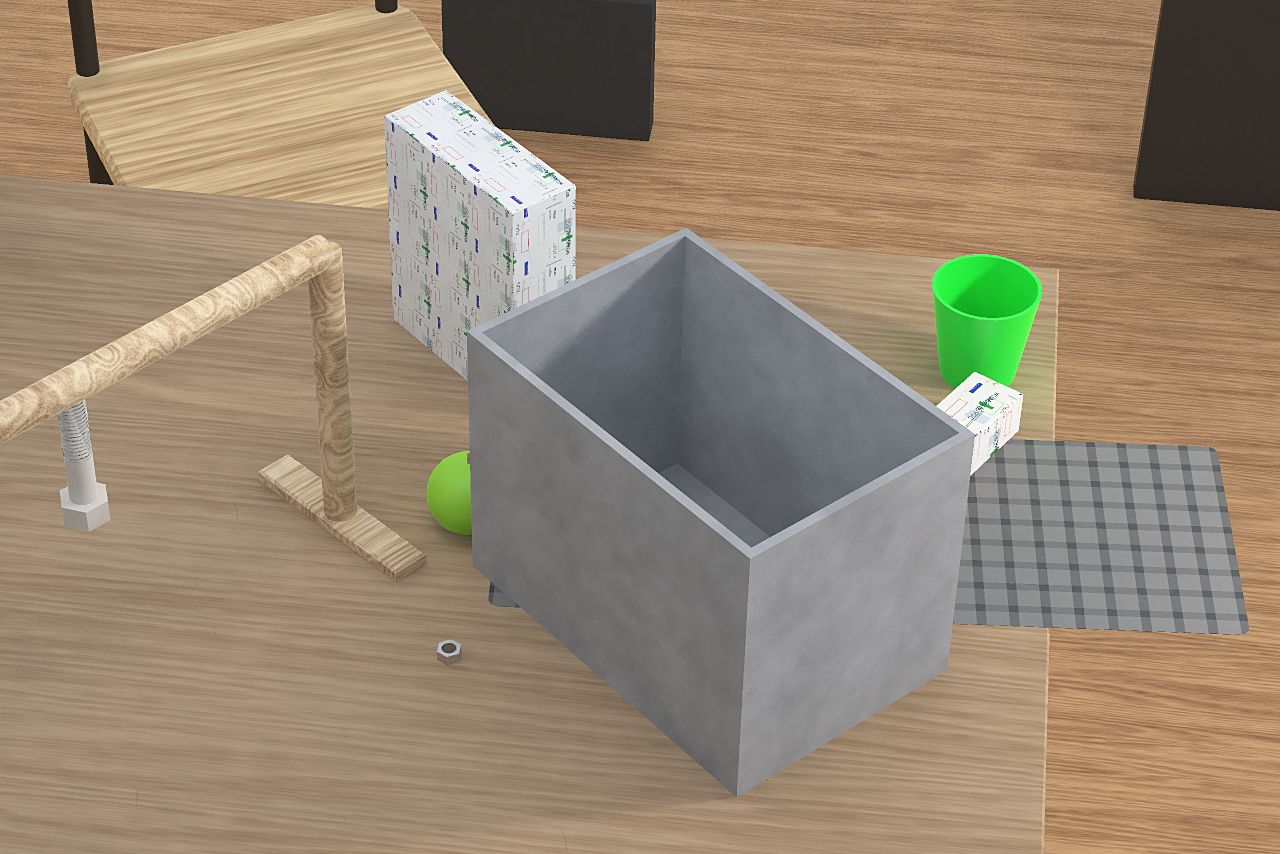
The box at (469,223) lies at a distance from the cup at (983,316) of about 0.44 m.
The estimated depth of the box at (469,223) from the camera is 2.23 m.
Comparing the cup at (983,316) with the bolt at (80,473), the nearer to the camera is the bolt.
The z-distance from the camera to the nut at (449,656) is 2.08 m.
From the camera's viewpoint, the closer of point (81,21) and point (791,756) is point (791,756).
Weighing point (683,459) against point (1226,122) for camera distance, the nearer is point (683,459).
